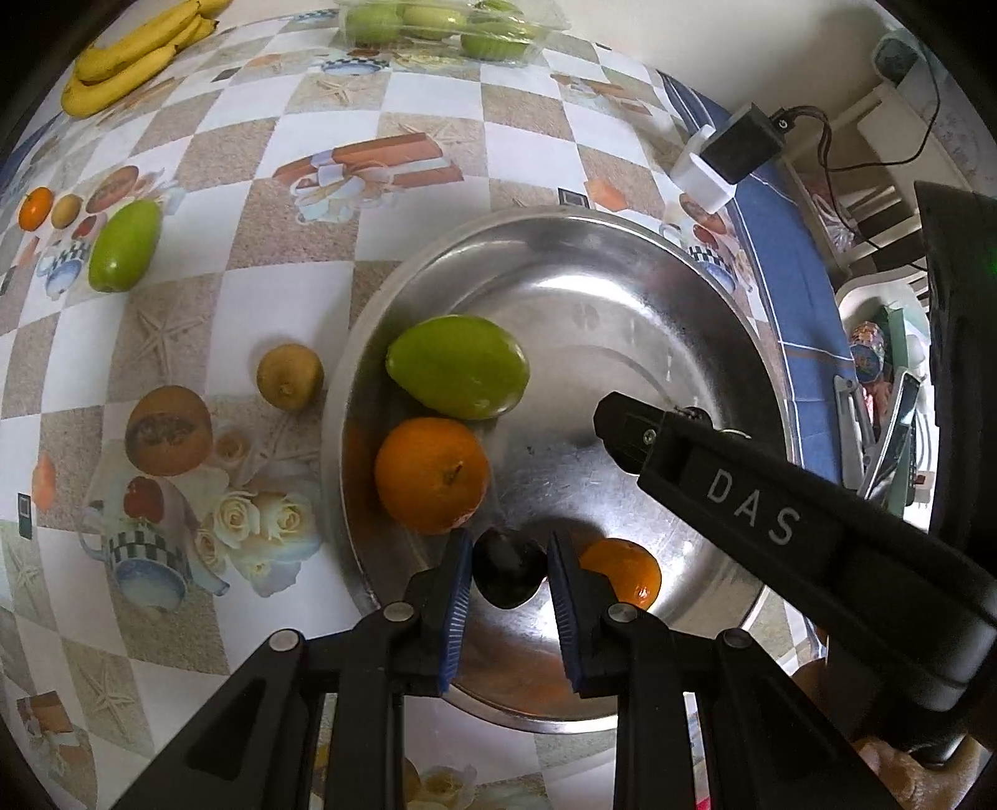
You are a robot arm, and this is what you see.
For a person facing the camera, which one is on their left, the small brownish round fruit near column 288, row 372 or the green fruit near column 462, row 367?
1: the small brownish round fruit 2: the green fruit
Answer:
2
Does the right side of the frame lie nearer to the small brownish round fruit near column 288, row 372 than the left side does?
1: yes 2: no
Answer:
2
